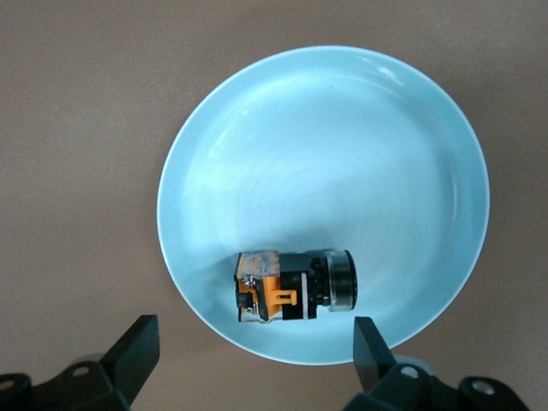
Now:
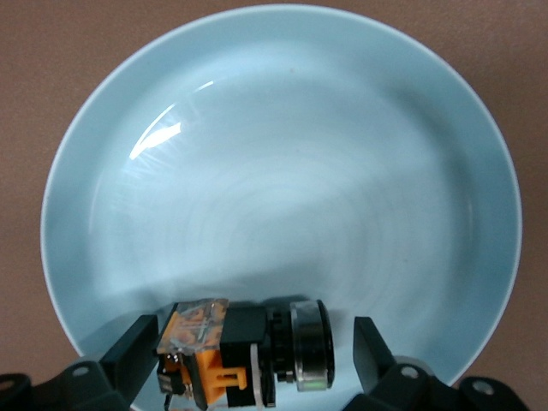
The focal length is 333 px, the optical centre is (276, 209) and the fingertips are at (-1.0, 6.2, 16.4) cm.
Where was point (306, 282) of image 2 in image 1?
[335, 239]
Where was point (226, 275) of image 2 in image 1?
[277, 232]
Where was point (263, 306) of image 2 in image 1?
[304, 254]
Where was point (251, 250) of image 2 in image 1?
[296, 214]
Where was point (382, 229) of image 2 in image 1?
[391, 201]
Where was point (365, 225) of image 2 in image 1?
[379, 198]
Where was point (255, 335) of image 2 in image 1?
[304, 268]
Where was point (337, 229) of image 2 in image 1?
[359, 200]
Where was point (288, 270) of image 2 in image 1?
[323, 229]
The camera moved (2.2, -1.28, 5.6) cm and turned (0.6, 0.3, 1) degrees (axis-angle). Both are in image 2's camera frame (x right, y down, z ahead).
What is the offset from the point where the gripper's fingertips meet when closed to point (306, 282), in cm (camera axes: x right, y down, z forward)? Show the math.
Match in image 1: (335, 239)
Lens distortion: small
With the camera's turn undone = (335, 239) rotated by (-0.6, -0.3, -1) degrees = (334, 241)
Parallax in y = 241 - 282 = -41 px
Pixels from centre = 241 - 209 = 32 px
Depth = (focal length * move down - pixels from centre * move ahead) / parallax = (333 * (-1.28) - 32 * 5.6) / (-41) = (-426.24 - 179.2) / (-41) = -605.44 / (-41) = 14.8 cm
Right of the camera = (x - centre x) * depth / focal length = (306 - 276) * 14.8 / 333 = 1.3 cm
Down from the camera = (y - centre y) * depth / focal length = (282 - 209) * 14.8 / 333 = 3.2 cm
Offset = (right, down, depth) - fingertips = (1.3, 3.2, 14.8) - (-1.0, 6.2, 16.4) = (2.3, -3.0, -1.6) cm
Would the fingertips close on that exact spot? no
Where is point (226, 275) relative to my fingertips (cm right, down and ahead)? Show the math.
Match in image 1: (277, 232)
Lens distortion: small
With the camera's turn undone = (277, 232) rotated by (-0.6, -0.3, -1) degrees = (276, 236)
Parallax in x = 276 - 226 = 50 px
Pixels from centre = 276 - 276 = 0 px
Depth = (focal length * move right - pixels from centre * move ahead) / parallax = (333 * 2.2 - 0 * 5.6) / 50 = (732.6 - 0) / 50 = 732.6 / 50 = 14.7 cm
Right of the camera = (x - centre x) * depth / focal length = (226 - 276) * 14.7 / 333 = -2.2 cm
Down from the camera = (y - centre y) * depth / focal length = (275 - 209) * 14.7 / 333 = 2.9 cm
Offset = (right, down, depth) - fingertips = (-2.2, 2.9, 14.7) - (-1.0, 6.2, 16.4) = (-1.2, -3.3, -1.7) cm
Would the fingertips close on that exact spot? no
